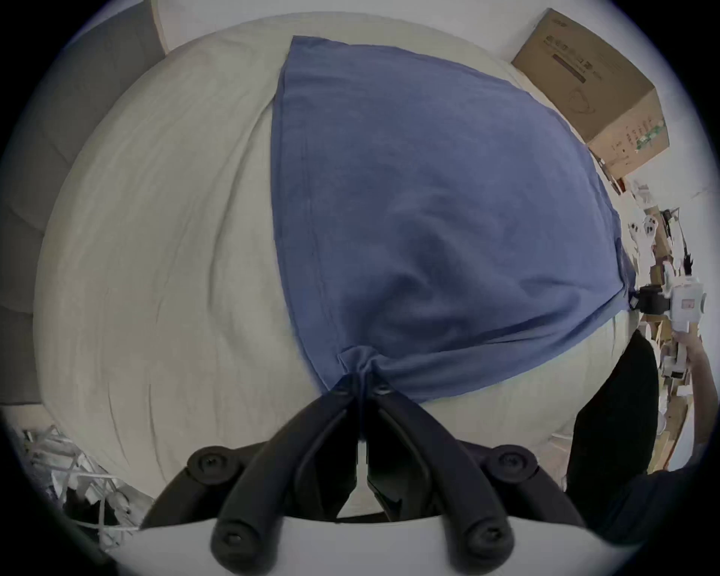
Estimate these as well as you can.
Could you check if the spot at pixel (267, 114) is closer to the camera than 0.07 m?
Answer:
Nope.
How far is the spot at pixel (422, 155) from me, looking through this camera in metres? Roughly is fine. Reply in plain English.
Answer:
Roughly 0.12 m.
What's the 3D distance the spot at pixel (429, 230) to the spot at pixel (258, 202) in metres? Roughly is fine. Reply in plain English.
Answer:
About 0.10 m.
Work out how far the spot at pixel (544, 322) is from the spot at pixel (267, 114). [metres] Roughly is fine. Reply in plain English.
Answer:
roughly 0.26 m
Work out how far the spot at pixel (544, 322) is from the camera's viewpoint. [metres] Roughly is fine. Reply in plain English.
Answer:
It's roughly 0.11 m from the lens.
